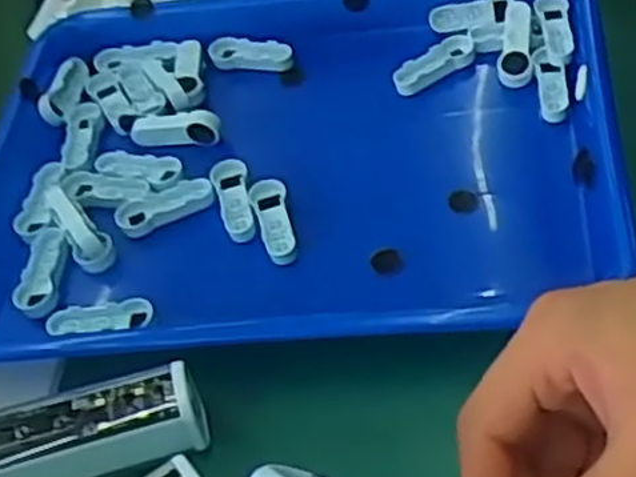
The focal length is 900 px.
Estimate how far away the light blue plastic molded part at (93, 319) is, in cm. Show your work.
Endpoints: (45, 325), (154, 311)
Real size ≈ 5.3 cm
Apparent size = √((154 − 45)² + (325 − 311)²) = 110 px
Depth = focal length × real size ÷ apparent size = 900 × 5.3 ÷ 110 = 43.4 cm
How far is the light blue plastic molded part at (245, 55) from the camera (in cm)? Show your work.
Endpoints: (207, 52), (293, 56)
Real size ≈ 5.2 cm
Apparent size = √((293 − 207)² + (56 − 52)²) = 86 px
Depth = focal length × real size ÷ apparent size = 900 × 5.2 ÷ 86 = 54.4 cm
